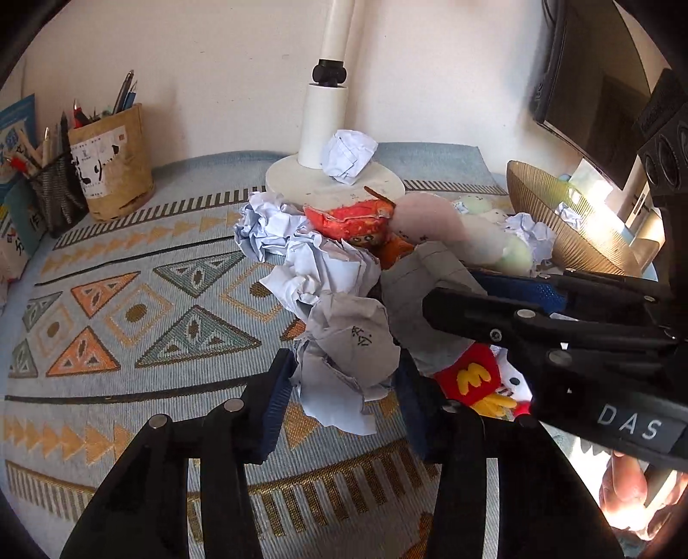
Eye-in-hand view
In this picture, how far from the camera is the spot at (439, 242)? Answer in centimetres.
12.6 cm
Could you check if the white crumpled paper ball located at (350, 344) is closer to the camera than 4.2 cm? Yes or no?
no
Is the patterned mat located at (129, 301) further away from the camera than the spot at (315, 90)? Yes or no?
no
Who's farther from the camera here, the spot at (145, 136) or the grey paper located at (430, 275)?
the spot at (145, 136)
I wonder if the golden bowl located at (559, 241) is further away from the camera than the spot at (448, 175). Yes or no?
no
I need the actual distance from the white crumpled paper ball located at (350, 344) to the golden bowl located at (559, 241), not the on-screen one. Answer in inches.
10.7 in
